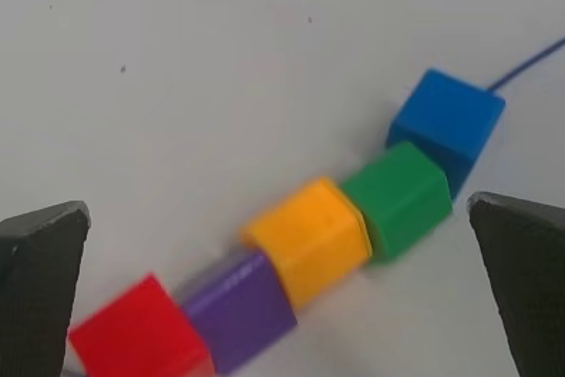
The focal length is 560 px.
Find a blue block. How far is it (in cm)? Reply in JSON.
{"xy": [449, 115], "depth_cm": 20.0}
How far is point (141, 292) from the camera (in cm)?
16.9
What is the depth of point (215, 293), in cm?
17.3
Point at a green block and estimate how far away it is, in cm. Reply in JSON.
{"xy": [402, 194], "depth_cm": 18.7}
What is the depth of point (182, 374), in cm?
15.8
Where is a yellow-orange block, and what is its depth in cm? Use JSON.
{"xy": [312, 236], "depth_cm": 18.1}
